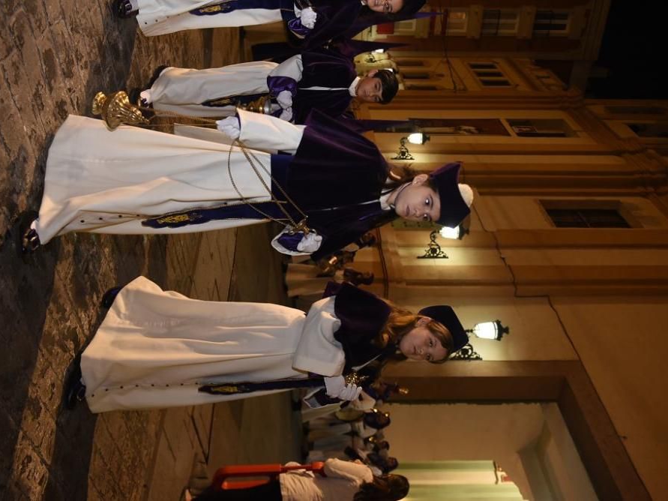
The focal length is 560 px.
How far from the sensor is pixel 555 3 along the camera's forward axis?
19.5 meters

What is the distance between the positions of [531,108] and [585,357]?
8.21 metres

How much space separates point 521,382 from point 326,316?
5.41m

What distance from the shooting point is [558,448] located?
8.13m

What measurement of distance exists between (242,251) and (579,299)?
522 centimetres

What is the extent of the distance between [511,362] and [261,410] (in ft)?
12.0

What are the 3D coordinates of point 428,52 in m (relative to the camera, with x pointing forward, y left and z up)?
(19.42, -3.28, 6.87)

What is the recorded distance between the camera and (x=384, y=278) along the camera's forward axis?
8.95 m

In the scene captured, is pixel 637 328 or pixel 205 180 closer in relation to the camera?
pixel 205 180

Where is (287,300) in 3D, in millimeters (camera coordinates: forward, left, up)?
(10065, 844, -903)

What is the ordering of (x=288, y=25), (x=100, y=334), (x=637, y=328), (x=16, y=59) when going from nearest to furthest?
(x=16, y=59) → (x=100, y=334) → (x=288, y=25) → (x=637, y=328)

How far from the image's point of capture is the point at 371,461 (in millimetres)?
7807

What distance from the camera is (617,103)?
1631 cm

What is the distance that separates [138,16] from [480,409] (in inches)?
284

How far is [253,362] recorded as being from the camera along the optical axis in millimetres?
3644

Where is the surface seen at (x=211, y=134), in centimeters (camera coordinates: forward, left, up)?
(423, 93, 88)

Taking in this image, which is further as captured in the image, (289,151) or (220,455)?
(220,455)

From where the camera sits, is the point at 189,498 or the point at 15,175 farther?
the point at 189,498

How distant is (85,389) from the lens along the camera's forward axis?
3.60m

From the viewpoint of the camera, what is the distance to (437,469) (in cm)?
892

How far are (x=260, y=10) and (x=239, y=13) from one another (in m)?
0.18

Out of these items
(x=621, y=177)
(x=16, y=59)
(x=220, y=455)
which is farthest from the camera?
(x=621, y=177)

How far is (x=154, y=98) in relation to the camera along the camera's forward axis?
4643mm
